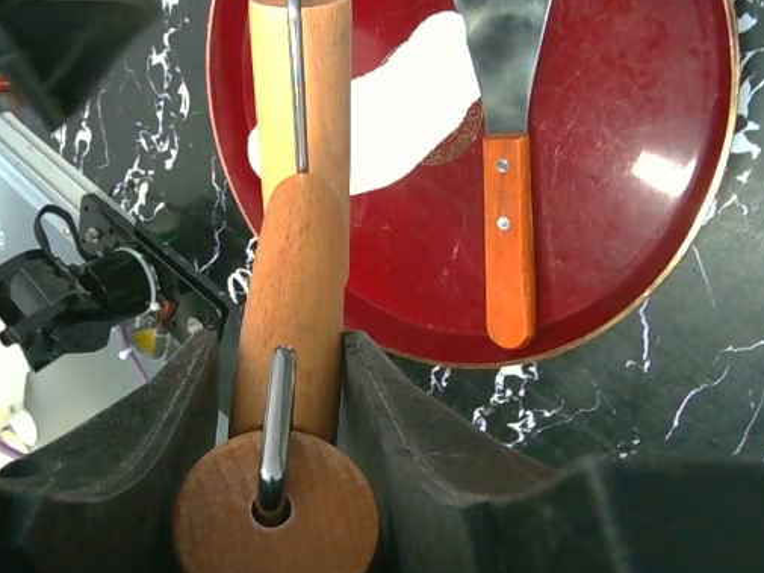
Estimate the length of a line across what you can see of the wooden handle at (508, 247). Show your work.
True size ≈ 11.2 cm
Endpoints: (505, 137), (512, 348)
Size in pixels = sqrt((512 - 505)^2 + (348 - 137)^2) = 211 px
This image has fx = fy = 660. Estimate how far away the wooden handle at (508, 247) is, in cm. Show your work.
Distance from the camera = focal length * true size / size in pixels = 660 * 11.2 / 211 = 35.0 cm
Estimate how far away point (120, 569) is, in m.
0.06
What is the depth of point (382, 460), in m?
0.09
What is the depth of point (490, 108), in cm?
33.7
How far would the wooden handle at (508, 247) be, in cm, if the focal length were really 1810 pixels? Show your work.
Distance from the camera = focal length * true size / size in pixels = 1810 * 11.2 / 211 = 96.1 cm
